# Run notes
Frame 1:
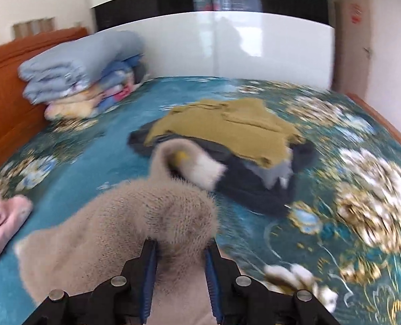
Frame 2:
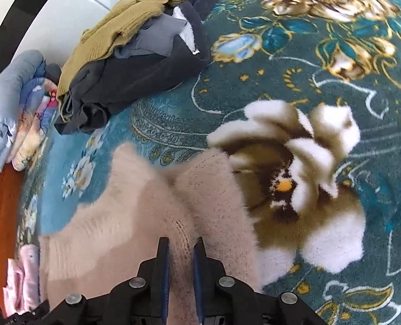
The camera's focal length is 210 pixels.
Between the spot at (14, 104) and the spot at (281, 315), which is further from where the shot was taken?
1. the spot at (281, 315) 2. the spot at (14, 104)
2
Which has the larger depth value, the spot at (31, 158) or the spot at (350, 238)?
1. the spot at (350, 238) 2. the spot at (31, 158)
2
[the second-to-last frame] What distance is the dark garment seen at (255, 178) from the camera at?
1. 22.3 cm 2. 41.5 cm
2
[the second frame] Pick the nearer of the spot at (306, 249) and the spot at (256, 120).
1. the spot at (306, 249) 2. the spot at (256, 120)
1
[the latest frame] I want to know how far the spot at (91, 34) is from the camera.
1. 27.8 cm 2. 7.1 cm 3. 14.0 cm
1
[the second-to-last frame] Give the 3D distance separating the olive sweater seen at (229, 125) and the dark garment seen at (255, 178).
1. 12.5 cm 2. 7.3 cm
1
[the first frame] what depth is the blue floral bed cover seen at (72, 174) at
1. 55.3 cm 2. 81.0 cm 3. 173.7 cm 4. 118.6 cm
1
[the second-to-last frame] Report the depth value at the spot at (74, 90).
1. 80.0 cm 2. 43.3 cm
1
